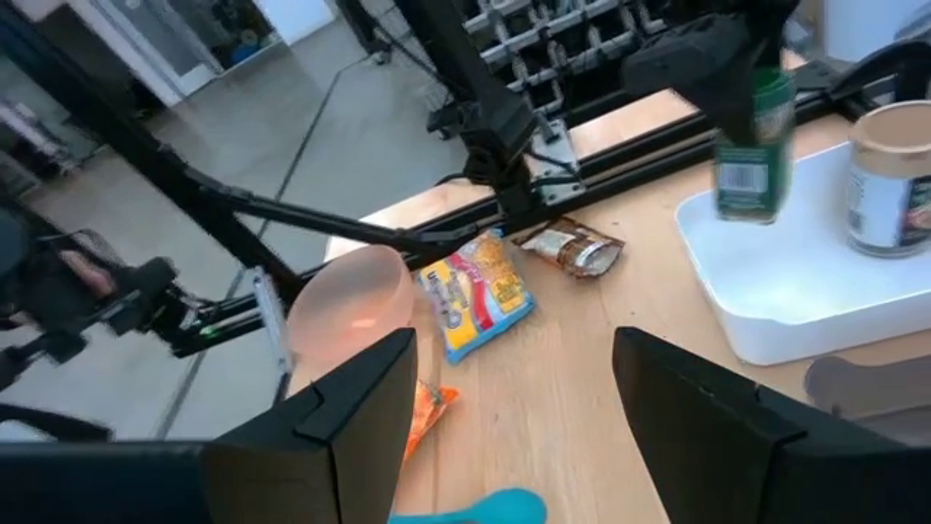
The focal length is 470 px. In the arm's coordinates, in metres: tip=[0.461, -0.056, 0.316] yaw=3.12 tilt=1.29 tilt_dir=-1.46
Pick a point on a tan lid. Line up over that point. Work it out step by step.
Tan lid: at (890, 136)
Spot straight below the gripper: below the image
Error right in the image ≈ 0.236 m
Error up in the image ≈ 0.237 m
Image right, in the arm's axes = (cos(yaw), sin(yaw)) = (cos(3.12), sin(3.12)) = (-1.000, 0.022)
Image up, in the arm's axes = (-sin(yaw), cos(yaw)) = (-0.022, -1.000)
Move = error right × image right + error up × image up = 0.236 × (-1.000, 0.022) + 0.237 × (-0.022, -1.000) = (-0.241, -0.232) m
New position = tip + move = (0.461, -0.056) + (-0.241, -0.232) = (0.220, -0.288) m
Length of the move = √((-0.241)² + (-0.232)²) = 0.335 m
Already lined up (within 0.02 m)? 0.335 ≥ 0.02, so no
